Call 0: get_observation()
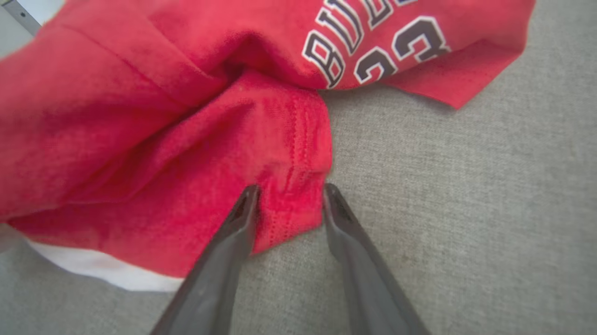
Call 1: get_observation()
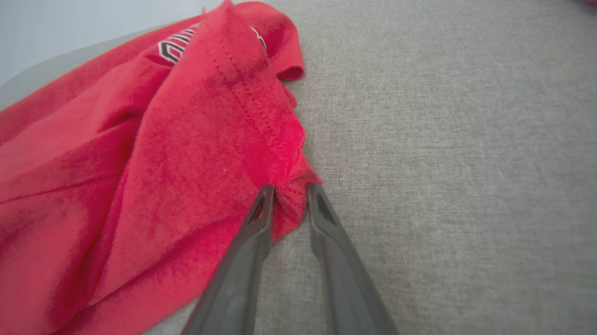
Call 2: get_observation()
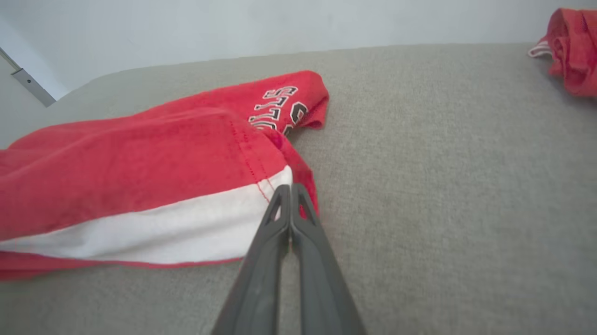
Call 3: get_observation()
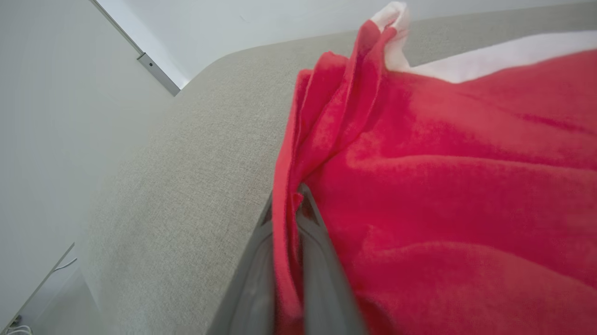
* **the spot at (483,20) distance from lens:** 236 mm
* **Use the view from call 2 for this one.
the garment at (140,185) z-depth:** 128 mm
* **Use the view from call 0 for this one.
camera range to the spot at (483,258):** 81 mm
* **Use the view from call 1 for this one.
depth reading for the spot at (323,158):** 118 mm
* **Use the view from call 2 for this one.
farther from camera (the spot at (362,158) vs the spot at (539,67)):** the spot at (539,67)
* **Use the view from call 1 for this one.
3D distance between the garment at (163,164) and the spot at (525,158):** 158 mm
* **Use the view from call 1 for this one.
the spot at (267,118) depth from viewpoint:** 109 mm
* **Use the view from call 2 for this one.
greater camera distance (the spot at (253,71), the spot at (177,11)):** the spot at (177,11)
